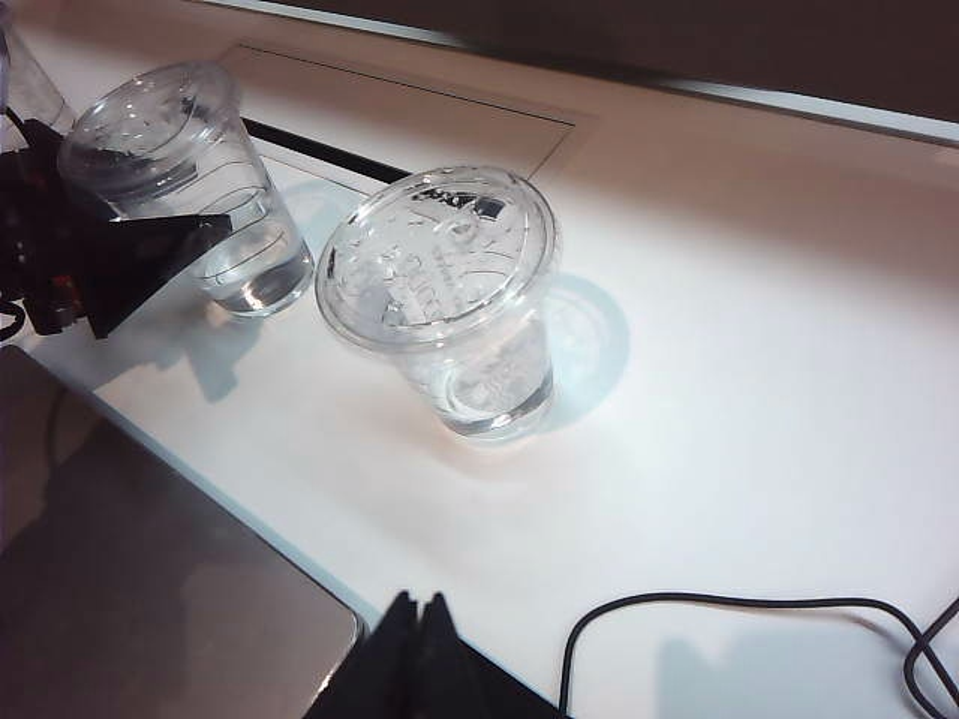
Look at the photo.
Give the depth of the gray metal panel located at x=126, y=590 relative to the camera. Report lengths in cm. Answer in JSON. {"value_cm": 30.9}
